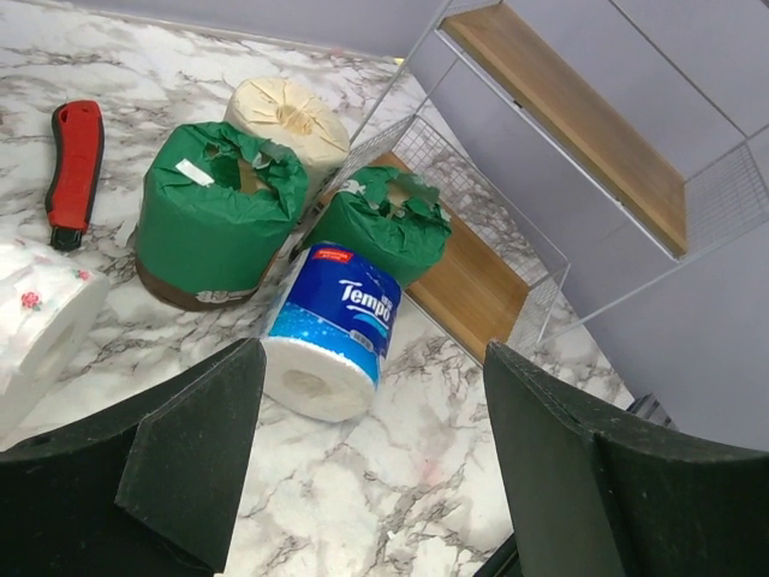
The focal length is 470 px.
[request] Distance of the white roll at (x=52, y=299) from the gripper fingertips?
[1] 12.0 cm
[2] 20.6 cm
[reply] 2
